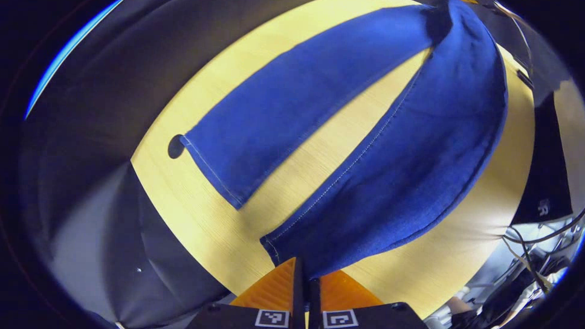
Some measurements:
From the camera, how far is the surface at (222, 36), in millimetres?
~345 millimetres

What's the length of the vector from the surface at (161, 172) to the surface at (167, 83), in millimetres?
~230 millimetres

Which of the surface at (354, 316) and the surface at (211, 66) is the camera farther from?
The surface at (211, 66)

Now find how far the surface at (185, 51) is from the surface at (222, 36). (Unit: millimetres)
~104 millimetres

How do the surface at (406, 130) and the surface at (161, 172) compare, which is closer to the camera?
The surface at (406, 130)

